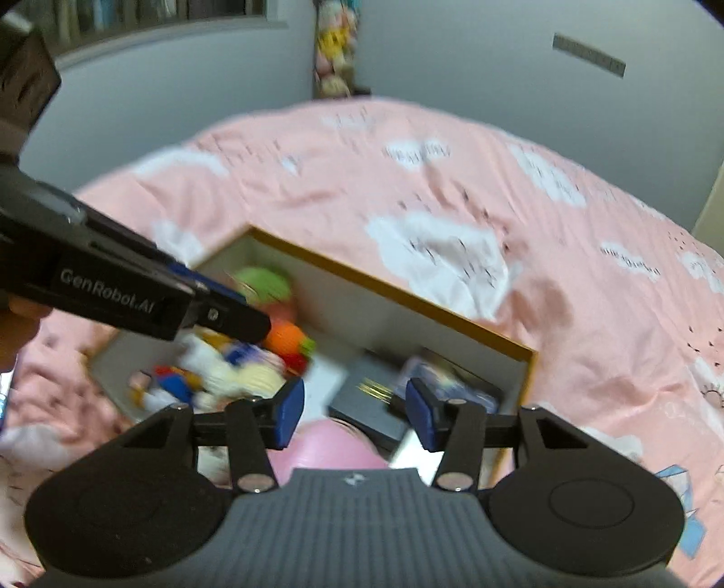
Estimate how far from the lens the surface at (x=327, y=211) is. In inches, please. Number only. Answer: 20.6
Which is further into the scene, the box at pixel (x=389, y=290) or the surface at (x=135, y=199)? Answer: surface at (x=135, y=199)
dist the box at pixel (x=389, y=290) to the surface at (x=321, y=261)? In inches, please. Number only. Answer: 2.8
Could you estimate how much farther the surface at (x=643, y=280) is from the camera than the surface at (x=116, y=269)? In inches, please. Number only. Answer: 16.2
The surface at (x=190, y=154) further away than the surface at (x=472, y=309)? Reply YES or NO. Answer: YES
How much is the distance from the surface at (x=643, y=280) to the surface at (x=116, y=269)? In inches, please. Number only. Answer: 30.7
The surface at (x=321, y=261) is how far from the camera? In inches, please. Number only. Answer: 12.5
